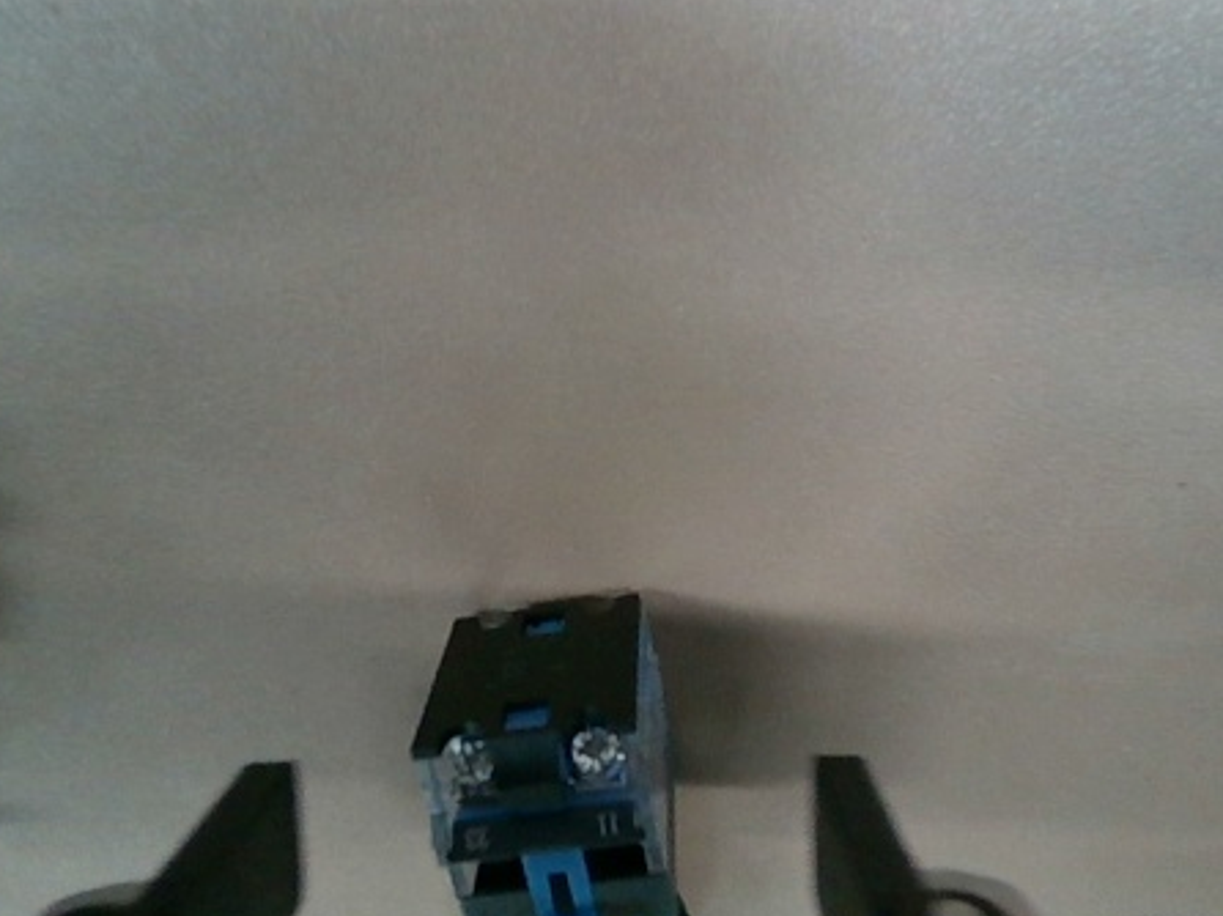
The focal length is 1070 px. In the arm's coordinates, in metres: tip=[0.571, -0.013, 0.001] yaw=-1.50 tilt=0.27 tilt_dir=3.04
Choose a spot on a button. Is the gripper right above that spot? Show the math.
Button: pixel (541, 780)
Going straight down, the gripper lands at: (558, 797)
Offset right in the image ~ 0.002 m
Offset up in the image ~ 0.022 m
Image right, in the arm's axes = (cos(yaw), sin(yaw)) = (cos(-1.50), sin(-1.50)) = (0.071, -0.997)
Image up, in the arm's axes = (-sin(yaw), cos(yaw)) = (0.997, 0.071)
Move = offset right * image right + offset up * image up = 0.002 * (0.071, -0.997) + 0.022 * (0.997, 0.071) = (0.022, 0.000) m
New position = tip + move = (0.571, -0.013) + (0.022, 0.000) = (0.593, -0.013) m
Distance to move = sqrt(0.022**2 + 0.000**2) = 0.022 m
Lined up (within 0.02 m)? 0.022 >= 0.02, so no
